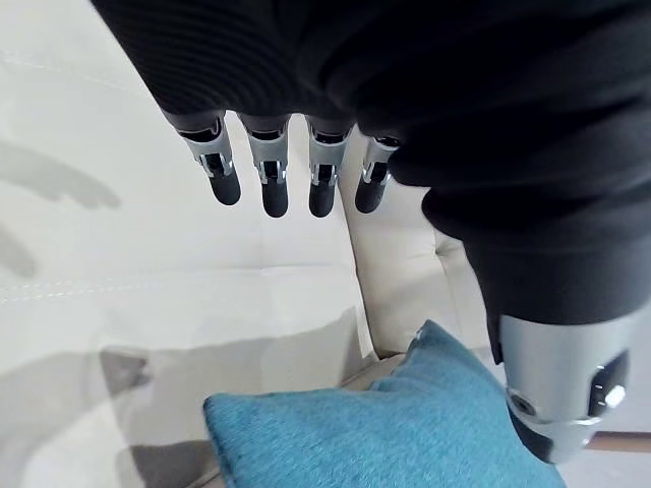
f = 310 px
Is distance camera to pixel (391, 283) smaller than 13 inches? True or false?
false
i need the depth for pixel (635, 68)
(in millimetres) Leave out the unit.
43
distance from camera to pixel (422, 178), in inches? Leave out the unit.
2.6
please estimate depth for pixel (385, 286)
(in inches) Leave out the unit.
21.5
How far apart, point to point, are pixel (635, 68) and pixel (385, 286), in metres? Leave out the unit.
0.512
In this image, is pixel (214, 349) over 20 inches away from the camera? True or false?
false
